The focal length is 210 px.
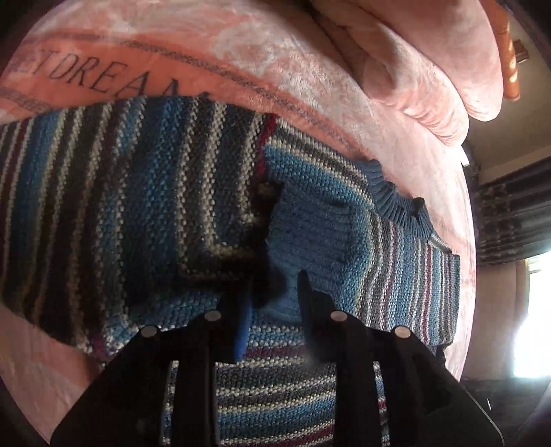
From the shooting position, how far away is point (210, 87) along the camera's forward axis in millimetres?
155

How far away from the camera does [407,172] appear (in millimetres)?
303

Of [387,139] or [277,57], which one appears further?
[387,139]

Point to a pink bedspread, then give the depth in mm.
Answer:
(310, 79), 225 mm

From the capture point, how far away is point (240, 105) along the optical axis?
0.166 m

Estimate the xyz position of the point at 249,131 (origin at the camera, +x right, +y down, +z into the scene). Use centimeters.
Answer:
(-1.9, -6.3, 13.2)

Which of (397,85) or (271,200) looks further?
(397,85)

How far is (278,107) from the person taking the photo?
0.187 meters

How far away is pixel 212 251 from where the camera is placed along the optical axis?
111mm

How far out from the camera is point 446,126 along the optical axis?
361 mm

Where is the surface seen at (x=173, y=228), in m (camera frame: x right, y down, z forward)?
(-0.054, 0.001, 0.102)

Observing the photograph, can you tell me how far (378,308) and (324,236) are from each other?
0.111 metres

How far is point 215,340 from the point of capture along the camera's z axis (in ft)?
0.211

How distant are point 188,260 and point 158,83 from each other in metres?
0.151

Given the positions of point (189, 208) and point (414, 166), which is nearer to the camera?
point (189, 208)

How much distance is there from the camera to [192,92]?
14.4 cm

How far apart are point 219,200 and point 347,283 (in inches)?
4.43

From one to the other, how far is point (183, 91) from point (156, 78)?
0.103 ft
